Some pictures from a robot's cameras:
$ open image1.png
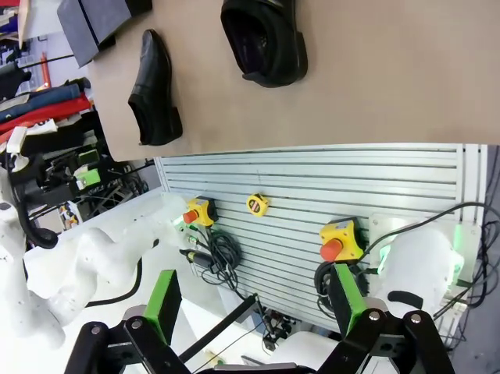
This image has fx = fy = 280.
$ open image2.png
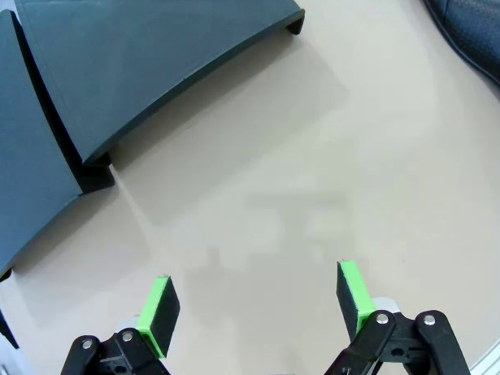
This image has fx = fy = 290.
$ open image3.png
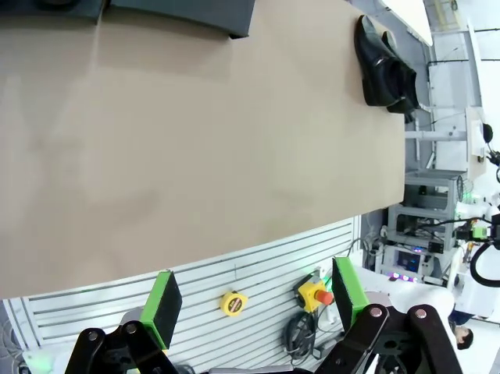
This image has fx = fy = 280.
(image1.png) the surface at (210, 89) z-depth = 0.533 meters
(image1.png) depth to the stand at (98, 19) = 0.582 meters
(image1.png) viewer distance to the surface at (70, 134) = 1.546 meters
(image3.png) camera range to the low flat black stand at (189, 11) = 0.327 meters
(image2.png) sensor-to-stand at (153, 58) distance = 0.204 meters
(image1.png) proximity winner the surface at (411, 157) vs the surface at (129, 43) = The surface at (411, 157)
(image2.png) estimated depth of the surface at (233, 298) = 0.242 meters
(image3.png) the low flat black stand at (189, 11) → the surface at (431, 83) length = 3.818 meters
